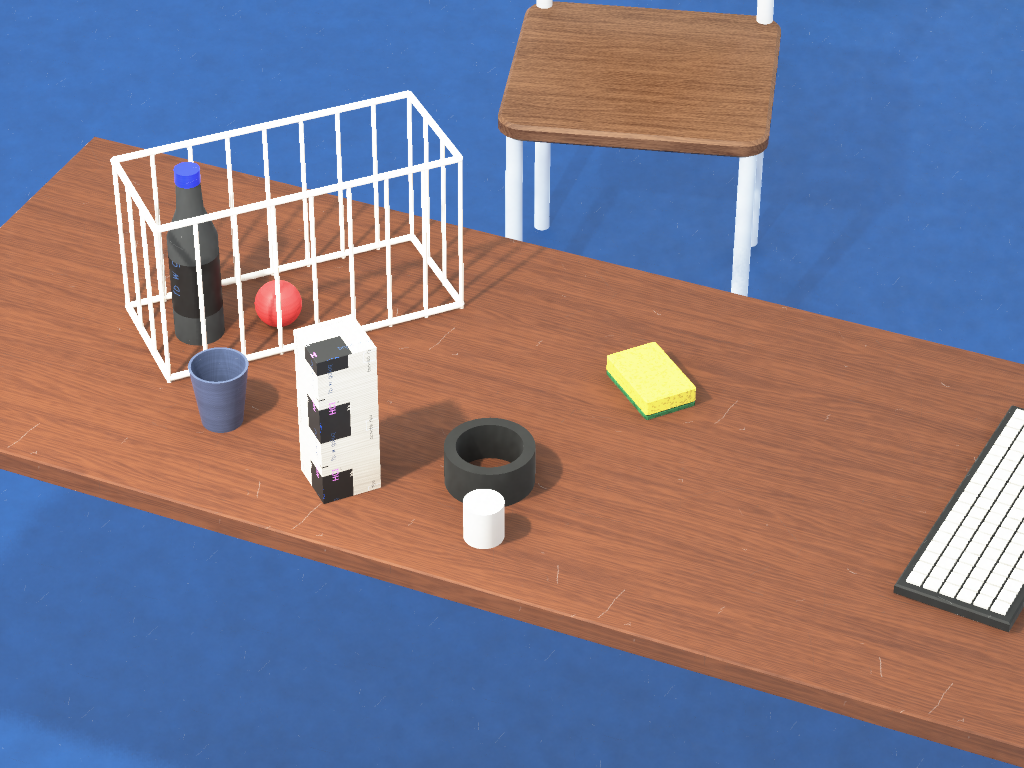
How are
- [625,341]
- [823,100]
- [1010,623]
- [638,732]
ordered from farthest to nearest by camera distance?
[823,100], [638,732], [625,341], [1010,623]

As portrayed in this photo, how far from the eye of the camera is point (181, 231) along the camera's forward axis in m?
3.177

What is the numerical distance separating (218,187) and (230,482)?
606 millimetres

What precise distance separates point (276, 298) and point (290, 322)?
82 millimetres

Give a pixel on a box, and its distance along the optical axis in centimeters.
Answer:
[338,408], 296.0 centimeters

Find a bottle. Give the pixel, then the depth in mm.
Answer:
[187, 263], 3194 mm

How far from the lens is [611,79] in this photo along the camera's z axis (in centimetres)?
451.7

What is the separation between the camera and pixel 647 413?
314.6 centimetres

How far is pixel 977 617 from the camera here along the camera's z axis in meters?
2.874

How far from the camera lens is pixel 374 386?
2965 millimetres

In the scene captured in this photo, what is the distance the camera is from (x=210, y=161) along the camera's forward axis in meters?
5.164

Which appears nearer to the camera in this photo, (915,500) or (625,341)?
(915,500)

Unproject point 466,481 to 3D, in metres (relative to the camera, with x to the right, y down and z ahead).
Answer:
(-0.050, 0.107, 3.011)

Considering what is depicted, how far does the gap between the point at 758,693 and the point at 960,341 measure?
0.967 meters

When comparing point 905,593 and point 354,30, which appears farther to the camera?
point 354,30

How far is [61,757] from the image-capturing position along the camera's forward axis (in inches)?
153.88

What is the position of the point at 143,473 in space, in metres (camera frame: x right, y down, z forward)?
(-0.415, 0.101, 3.073)

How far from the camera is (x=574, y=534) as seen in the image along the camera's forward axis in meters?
2.991

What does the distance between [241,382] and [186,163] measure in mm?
270
